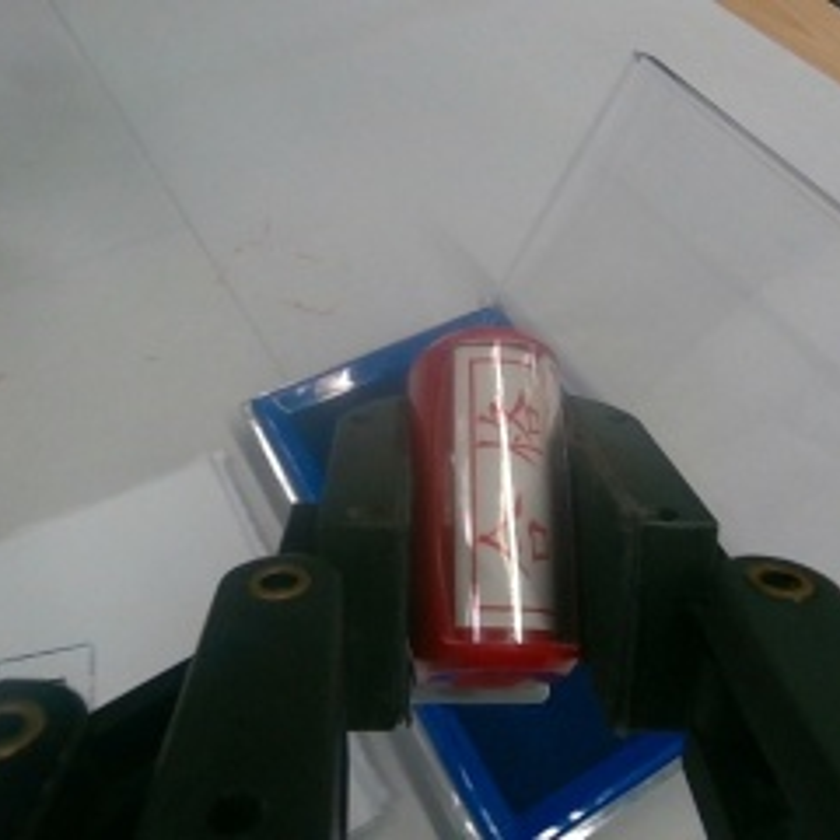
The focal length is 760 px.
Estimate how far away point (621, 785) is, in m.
0.164
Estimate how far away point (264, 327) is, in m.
0.252
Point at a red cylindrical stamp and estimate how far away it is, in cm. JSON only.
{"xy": [491, 530], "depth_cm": 8.5}
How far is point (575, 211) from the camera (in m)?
0.227
